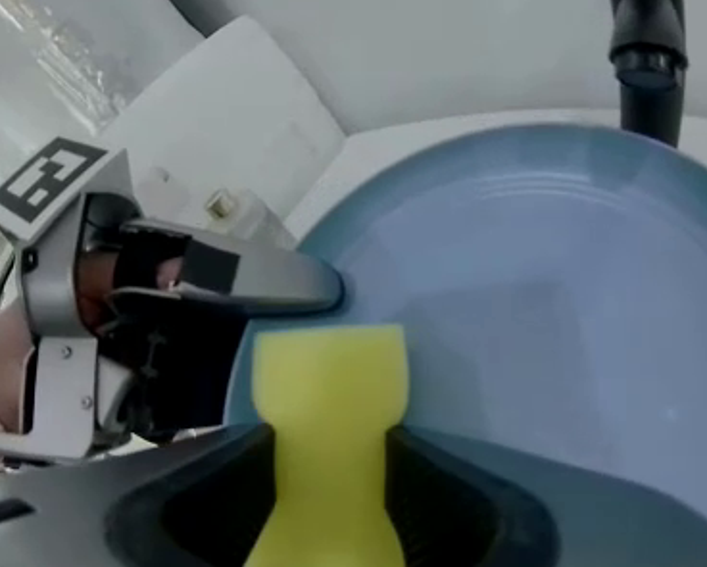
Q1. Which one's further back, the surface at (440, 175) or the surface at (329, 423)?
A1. Probably the surface at (440, 175).

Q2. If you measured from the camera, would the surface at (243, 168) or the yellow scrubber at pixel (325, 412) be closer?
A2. The yellow scrubber at pixel (325, 412) is the nearer one.

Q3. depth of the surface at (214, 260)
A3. I'd estimate 113 mm.

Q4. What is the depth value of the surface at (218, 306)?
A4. 115 mm, roughly.

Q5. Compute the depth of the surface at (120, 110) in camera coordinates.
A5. Depth: 276 mm.

